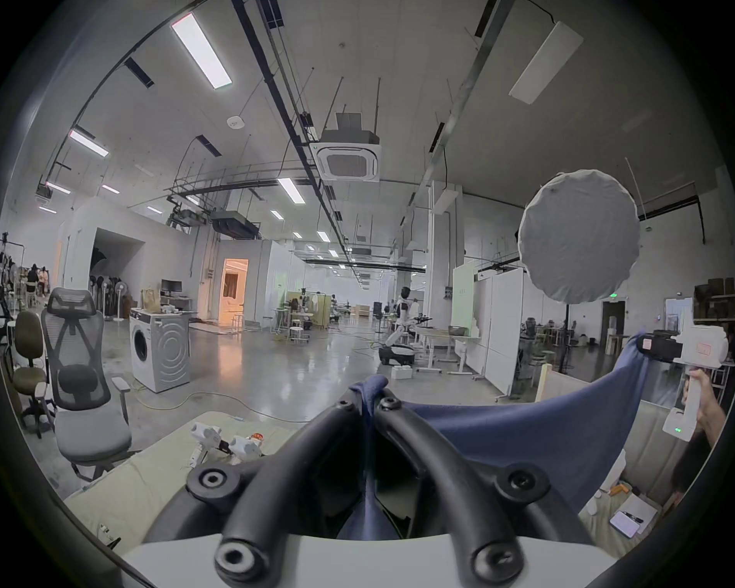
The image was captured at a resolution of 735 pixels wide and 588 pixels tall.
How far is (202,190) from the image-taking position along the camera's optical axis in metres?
4.252

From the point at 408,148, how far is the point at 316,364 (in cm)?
545.4

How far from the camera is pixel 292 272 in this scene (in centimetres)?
766.1

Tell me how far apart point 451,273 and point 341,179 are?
3.968m

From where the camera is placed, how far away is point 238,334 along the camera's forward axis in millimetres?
5339

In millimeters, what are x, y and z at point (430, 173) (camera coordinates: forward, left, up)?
(4382, -1434, 2739)

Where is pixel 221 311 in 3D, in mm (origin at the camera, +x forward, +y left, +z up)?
(6292, 4901, -592)

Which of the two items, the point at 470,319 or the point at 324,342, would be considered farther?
the point at 324,342

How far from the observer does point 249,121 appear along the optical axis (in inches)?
141.86

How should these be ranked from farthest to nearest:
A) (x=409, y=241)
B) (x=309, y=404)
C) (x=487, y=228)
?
1. (x=409, y=241)
2. (x=487, y=228)
3. (x=309, y=404)

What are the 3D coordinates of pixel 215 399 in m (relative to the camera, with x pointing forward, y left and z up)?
(1.832, 1.650, -1.145)

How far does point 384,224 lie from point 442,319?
427.2cm

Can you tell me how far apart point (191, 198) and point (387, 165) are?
6271 millimetres

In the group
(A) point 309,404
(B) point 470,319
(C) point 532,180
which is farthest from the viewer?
(C) point 532,180

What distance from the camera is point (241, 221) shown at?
5.757 meters

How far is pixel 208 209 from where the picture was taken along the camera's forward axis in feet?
18.766

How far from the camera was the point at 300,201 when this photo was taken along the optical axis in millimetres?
4604

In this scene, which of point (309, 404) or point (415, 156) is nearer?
point (309, 404)

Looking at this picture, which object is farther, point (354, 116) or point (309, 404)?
point (354, 116)

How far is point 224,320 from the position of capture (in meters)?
6.333

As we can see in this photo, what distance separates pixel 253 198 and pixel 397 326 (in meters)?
6.323

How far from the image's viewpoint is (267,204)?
6930mm

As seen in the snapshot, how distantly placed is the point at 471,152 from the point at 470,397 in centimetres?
534.2
